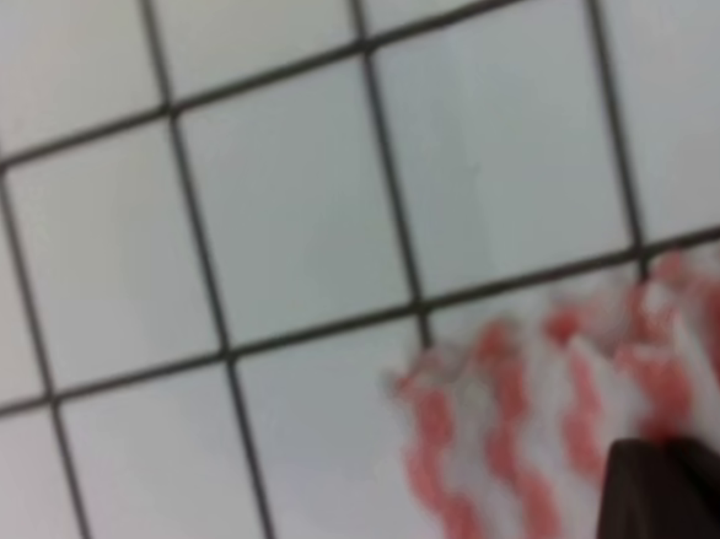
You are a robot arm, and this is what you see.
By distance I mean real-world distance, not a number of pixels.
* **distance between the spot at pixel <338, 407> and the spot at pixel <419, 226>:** 3.8cm
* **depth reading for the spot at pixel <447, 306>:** 13.9cm
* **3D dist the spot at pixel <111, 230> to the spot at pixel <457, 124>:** 7.2cm
